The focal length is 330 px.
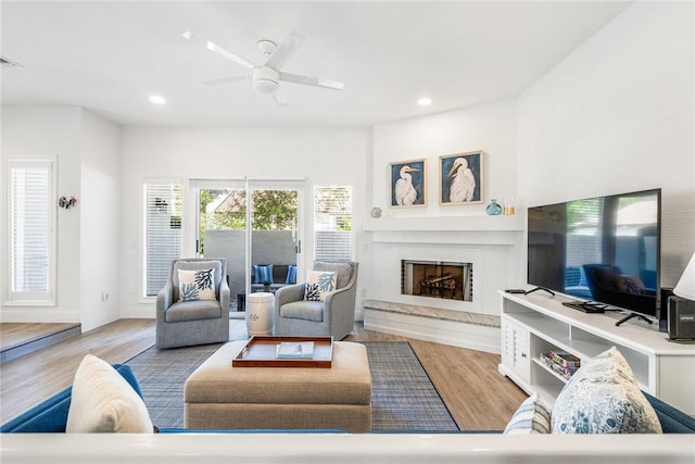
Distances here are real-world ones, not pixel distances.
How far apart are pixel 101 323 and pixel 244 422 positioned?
363 centimetres

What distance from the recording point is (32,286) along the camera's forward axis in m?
3.93

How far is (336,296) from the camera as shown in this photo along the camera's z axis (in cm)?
358

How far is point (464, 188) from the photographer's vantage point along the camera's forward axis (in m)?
3.88

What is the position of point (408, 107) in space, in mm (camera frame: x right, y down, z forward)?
(718, -1462, 3859)

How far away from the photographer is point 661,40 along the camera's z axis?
1950 mm

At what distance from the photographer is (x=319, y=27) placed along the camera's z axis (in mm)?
2367

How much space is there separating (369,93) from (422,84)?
562 mm

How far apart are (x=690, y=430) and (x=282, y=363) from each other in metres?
1.74

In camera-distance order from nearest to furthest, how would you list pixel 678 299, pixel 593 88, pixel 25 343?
1. pixel 678 299
2. pixel 593 88
3. pixel 25 343

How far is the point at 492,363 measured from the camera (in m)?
3.12

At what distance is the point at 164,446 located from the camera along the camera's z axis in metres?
0.75

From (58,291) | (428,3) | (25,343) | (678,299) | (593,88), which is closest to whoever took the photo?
(678,299)

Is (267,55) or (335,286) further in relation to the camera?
(335,286)

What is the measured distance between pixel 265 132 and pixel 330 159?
1.02m

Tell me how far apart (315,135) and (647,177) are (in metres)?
3.70

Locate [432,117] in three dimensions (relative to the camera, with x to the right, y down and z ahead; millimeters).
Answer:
(1064, -1423, 4113)

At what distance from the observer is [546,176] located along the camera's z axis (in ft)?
10.1

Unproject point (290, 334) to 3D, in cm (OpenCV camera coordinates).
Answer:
(-62, 112, 361)

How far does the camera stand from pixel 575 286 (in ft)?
7.74

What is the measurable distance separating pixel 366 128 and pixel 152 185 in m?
3.17

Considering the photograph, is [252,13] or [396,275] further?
[396,275]

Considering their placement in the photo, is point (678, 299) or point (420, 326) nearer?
point (678, 299)
